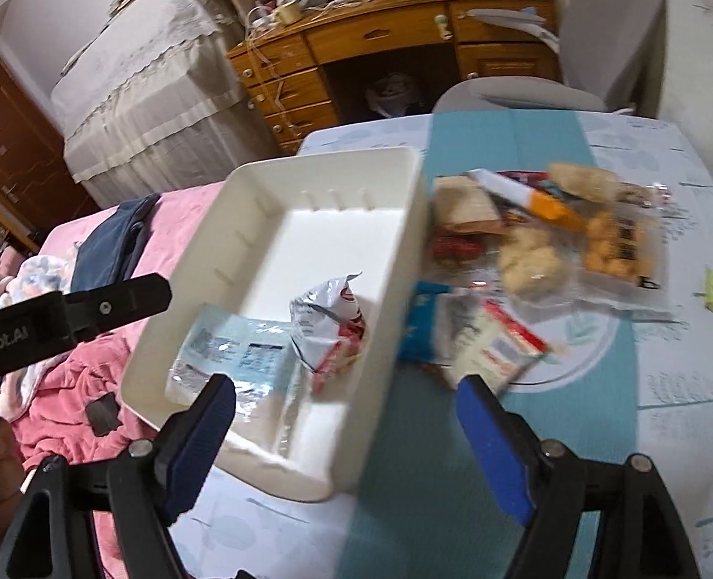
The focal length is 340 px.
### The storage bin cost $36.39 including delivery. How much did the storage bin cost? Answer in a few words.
$36.39

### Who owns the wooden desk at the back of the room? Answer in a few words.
Can't tell from the photo.

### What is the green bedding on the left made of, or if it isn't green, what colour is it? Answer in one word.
Pink

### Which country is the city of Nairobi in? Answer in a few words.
It's in Kenya.

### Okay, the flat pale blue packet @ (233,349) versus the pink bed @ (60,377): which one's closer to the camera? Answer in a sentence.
Out of the flat pale blue packet @ (233,349) and the pink bed @ (60,377), closest to the camera is the flat pale blue packet.

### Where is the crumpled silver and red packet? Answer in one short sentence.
It is in the plastic bin, next to the flat pale blue packet.

